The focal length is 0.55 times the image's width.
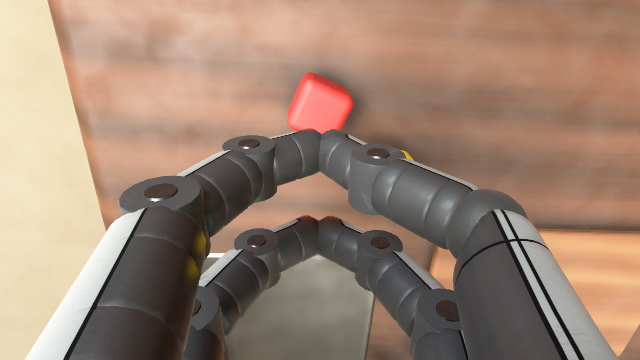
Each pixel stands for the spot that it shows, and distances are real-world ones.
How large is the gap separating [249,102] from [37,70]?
1043 millimetres

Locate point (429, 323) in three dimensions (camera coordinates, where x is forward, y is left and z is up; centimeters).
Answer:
(9.5, -2.9, -3.8)

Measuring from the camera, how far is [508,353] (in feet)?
0.158

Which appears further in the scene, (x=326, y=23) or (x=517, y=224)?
(x=326, y=23)

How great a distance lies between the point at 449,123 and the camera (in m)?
0.257

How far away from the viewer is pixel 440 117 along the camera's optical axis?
0.255 metres

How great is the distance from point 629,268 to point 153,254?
0.396m

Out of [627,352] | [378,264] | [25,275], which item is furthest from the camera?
[25,275]

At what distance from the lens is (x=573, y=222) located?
11.82 inches

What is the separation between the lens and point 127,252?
6.1cm

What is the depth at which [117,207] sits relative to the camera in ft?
0.899

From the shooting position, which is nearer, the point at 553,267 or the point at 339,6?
the point at 553,267

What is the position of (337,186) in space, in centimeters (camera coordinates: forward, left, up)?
(27.5, -1.4, -0.5)

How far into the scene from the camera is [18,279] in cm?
125.9

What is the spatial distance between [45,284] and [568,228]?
157.5cm

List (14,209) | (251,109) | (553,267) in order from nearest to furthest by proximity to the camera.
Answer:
(553,267), (251,109), (14,209)

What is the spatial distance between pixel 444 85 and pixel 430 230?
18.6cm

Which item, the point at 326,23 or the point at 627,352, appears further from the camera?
the point at 627,352

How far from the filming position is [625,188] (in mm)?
288

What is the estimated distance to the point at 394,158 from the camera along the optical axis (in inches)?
3.97

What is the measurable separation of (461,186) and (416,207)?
1.2 cm

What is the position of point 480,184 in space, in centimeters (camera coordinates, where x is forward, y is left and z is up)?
(28.0, -12.6, -0.4)

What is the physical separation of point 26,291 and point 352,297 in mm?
1482
